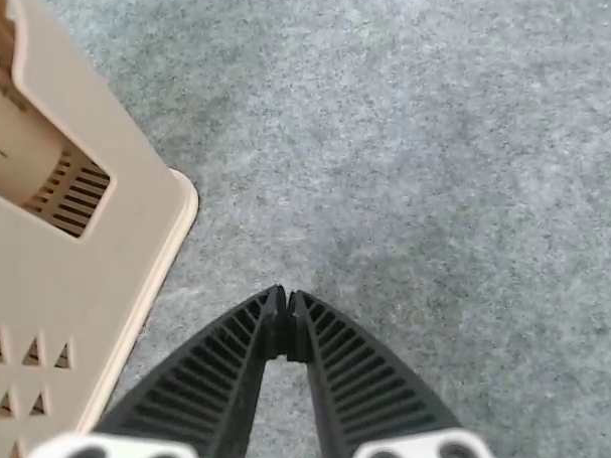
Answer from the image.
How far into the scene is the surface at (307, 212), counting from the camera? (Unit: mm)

Roughly 195 mm.

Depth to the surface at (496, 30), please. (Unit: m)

Depth: 0.218 m.

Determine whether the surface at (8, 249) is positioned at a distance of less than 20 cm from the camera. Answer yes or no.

Yes

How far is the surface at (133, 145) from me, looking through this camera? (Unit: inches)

It's roughly 6.1 in from the lens.

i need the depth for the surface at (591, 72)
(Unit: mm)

About 203 mm from the camera.

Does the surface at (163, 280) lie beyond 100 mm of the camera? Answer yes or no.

Yes

